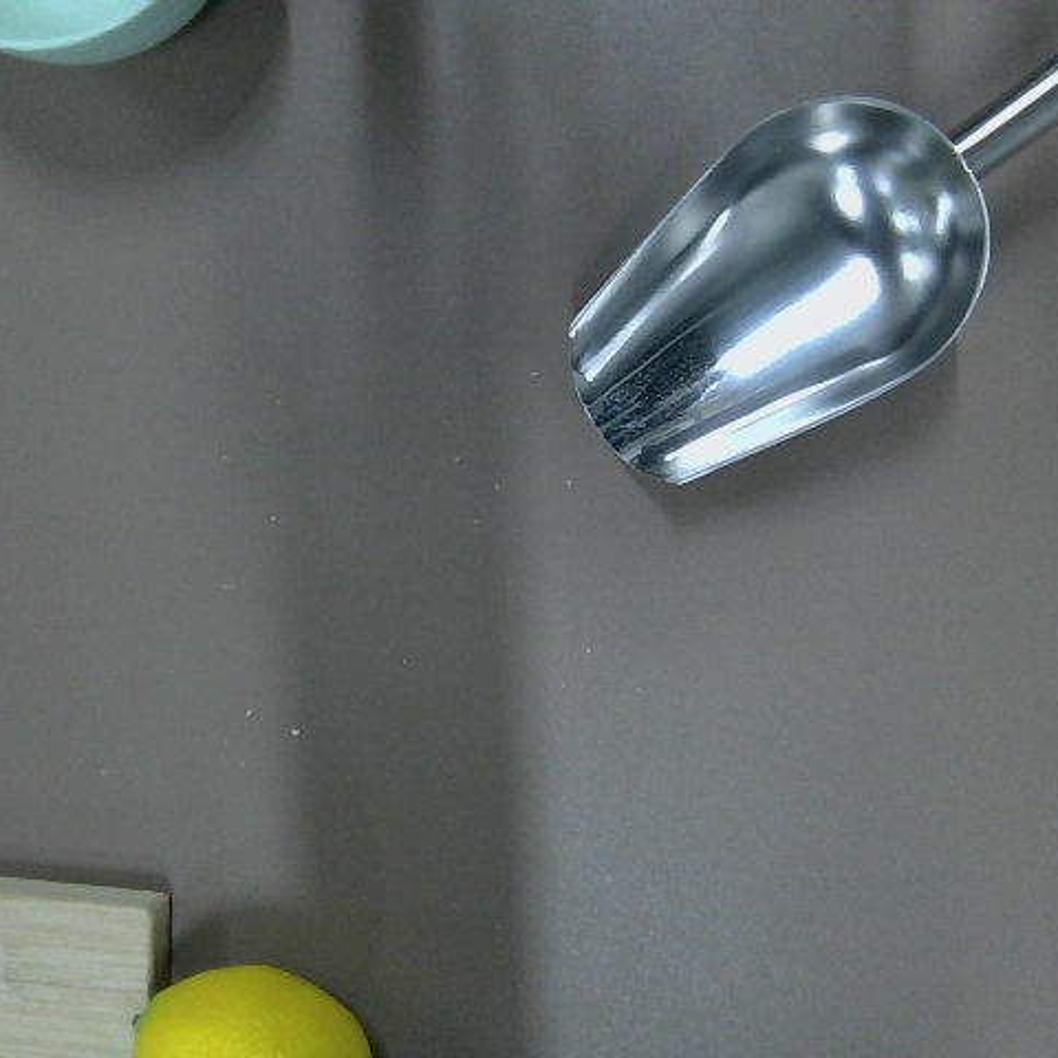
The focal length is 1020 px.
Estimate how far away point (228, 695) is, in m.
0.397
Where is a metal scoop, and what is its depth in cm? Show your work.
Position in the image: (794, 289)
Opposite edges: (800, 108), (982, 290)
Size in the image = sqrt((982 - 800)^2 + (290 - 108)^2) = 257 px
Real size ≈ 8.4 cm
Distance = focal length * real size / size in the image = 1020 * 8.4 / 257 = 33.3 cm
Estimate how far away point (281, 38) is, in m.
0.389
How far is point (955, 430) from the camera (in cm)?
36.9
